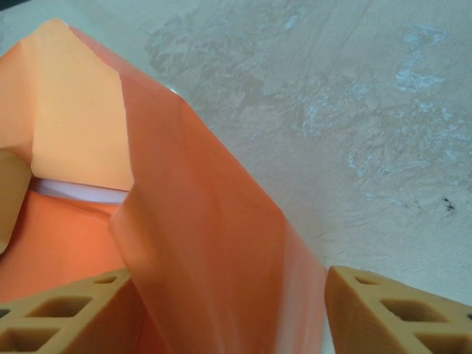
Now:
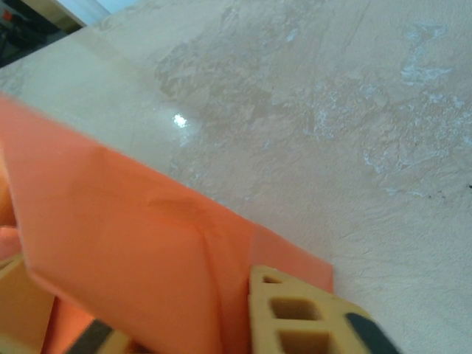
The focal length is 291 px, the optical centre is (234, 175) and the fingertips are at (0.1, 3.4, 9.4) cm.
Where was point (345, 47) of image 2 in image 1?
[343, 42]
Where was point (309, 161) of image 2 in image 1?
[294, 157]
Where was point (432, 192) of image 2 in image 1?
[409, 201]
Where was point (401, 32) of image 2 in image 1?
[401, 33]
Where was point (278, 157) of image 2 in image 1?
[264, 149]
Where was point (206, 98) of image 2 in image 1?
[197, 79]
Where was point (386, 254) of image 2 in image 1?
[357, 257]
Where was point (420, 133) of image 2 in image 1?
[406, 141]
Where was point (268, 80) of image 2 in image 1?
[261, 67]
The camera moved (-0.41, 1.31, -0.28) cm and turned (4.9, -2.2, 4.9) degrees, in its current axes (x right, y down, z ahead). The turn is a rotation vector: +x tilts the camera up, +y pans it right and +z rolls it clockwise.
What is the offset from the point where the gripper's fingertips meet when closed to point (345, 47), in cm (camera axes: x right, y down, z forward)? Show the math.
In image 1: (343, 42)
Lens distortion: small
Corrected for the turn = (343, 42) rotated by (-4.9, 2.2, -4.9) degrees = (341, 60)
Disparity in y = 60 - 47 = 13 px
Pixels from centre = 60 - 175 = -115 px
Depth = (focal length · move down - pixels from centre · move ahead) / disparity = (291 · 1.31 - (-115) · (-0.28)) / 13 = (381.21 - 32.2) / 13 = 349.01 / 13 = 26.8 cm
Right of the camera = (x - centre x) · depth / focal length = (345 - 234) · 26.8 / 291 = 10.2 cm
Down from the camera = (y - centre y) · depth / focal length = (47 - 175) · 26.8 / 291 = -11.8 cm
Offset = (right, down, depth) - fingertips = (10.2, -11.8, 26.8) - (0.1, 3.4, 9.4) = (10.1, -15.2, 17.4) cm
Would closing now pinch that exact spot? no
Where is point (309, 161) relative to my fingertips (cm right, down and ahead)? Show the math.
In image 1: (294, 157)
Lens distortion: small
Corrected for the turn = (294, 157) rotated by (-4.9, 2.2, -4.9) degrees = (305, 176)
Disparity in y = 176 - 161 = 15 px
Pixels from centre = 176 - 175 = 1 px
Depth = (focal length · move down - pixels from centre · move ahead) / disparity = (291 · 1.31 - 1 · (-0.28)) / 15 = (381.21 - (-0.28)) / 15 = 381.49 / 15 = 25.4 cm
Right of the camera = (x - centre x) · depth / focal length = (309 - 234) · 25.4 / 291 = 6.5 cm
Down from the camera = (y - centre y) · depth / focal length = (161 - 175) · 25.4 / 291 = -1.2 cm
Offset = (right, down, depth) - fingertips = (6.5, -1.2, 25.4) - (0.1, 3.4, 9.4) = (6.4, -4.6, 16.0) cm
Would closing now pinch that exact spot? no
